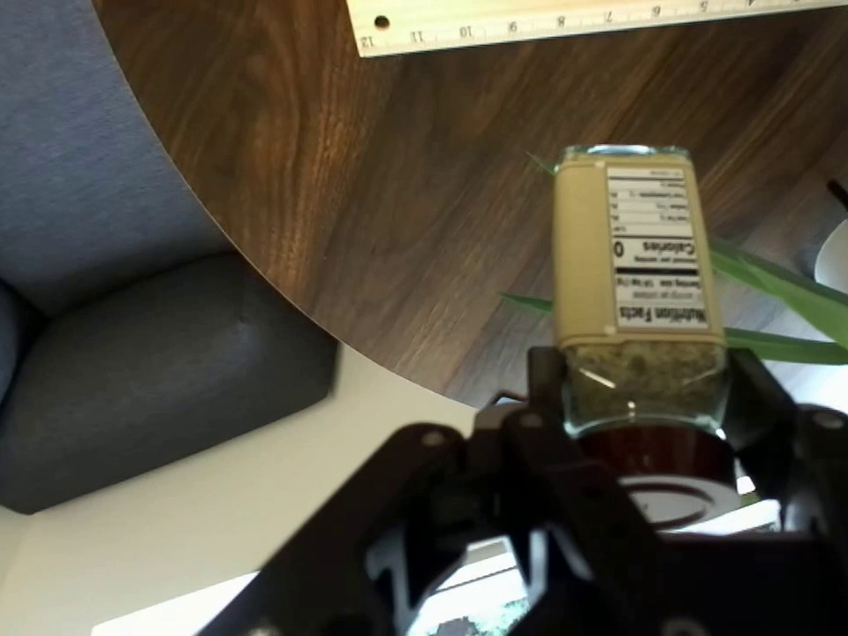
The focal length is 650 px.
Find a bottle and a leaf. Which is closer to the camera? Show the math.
Bottle: pixel (639, 323), depth ≈ 15.8 cm
Leaf: pixel (776, 347), depth ≈ 31.2 cm
Comparison: 15.8 < 31.2
Answer: bottle
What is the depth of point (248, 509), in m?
1.137
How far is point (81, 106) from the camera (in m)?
0.929
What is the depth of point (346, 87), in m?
0.351
